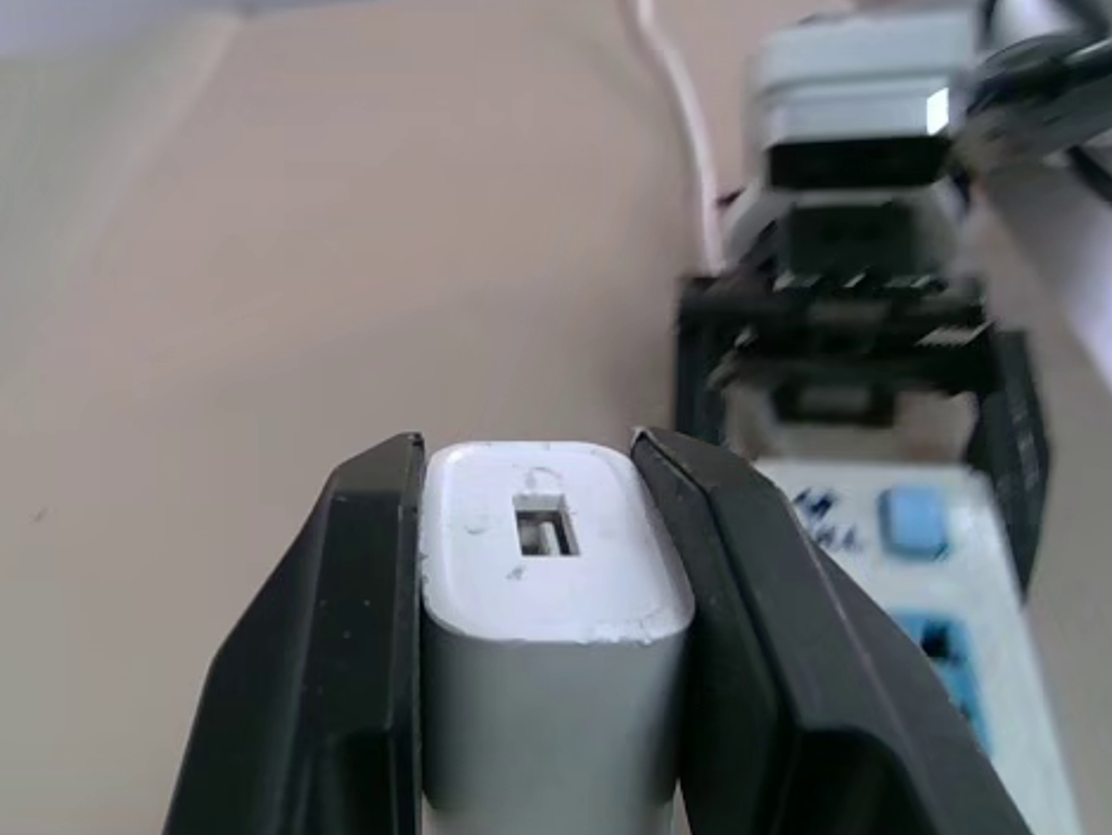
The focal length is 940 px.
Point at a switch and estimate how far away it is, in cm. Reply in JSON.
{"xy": [914, 511], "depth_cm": 20.4}
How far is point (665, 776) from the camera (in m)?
0.08
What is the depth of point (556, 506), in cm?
8.7
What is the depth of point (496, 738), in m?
0.07
